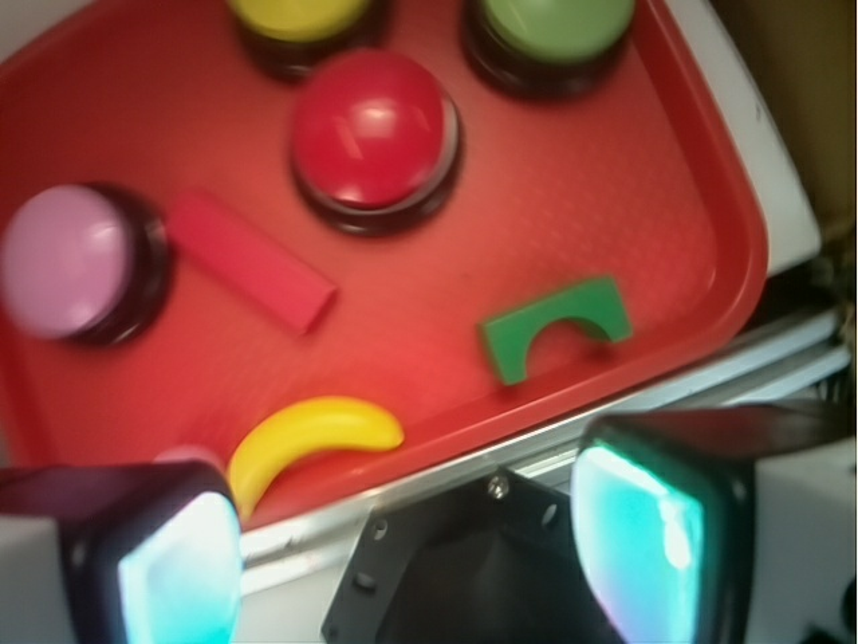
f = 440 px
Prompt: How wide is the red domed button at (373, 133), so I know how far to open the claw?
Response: about 7.6 centimetres

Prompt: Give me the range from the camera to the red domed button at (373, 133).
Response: about 19.2 centimetres

